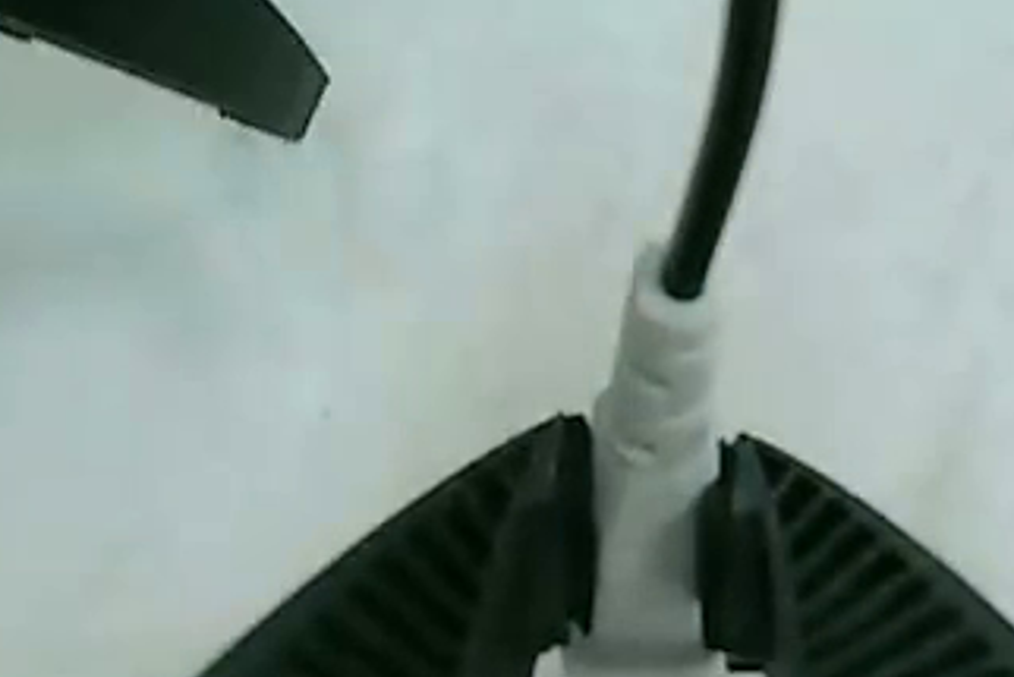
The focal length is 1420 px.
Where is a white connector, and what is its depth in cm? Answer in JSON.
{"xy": [653, 414], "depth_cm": 12.3}
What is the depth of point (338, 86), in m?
0.27
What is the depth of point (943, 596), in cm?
10.6
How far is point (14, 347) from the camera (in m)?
0.23
